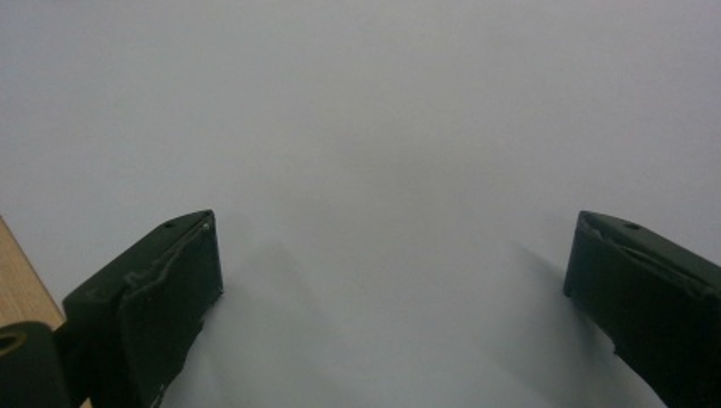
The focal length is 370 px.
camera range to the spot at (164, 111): 14.3 centimeters.
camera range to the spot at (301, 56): 16.4 centimeters.
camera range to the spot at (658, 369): 6.0 centimeters.
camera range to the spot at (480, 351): 9.4 centimeters.
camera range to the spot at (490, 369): 9.1 centimeters.
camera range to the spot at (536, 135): 13.4 centimeters.
